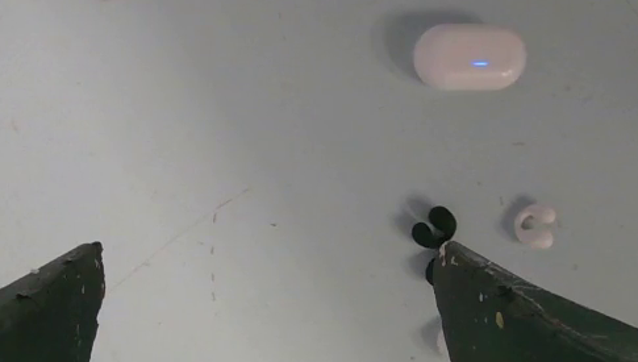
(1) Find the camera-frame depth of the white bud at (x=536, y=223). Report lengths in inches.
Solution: 14.2 inches
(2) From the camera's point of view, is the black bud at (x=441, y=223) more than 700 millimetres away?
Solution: no
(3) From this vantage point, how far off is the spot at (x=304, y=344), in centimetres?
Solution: 33.3 centimetres
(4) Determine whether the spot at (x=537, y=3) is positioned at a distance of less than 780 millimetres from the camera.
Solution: yes
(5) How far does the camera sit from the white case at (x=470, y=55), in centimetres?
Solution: 34.0 centimetres
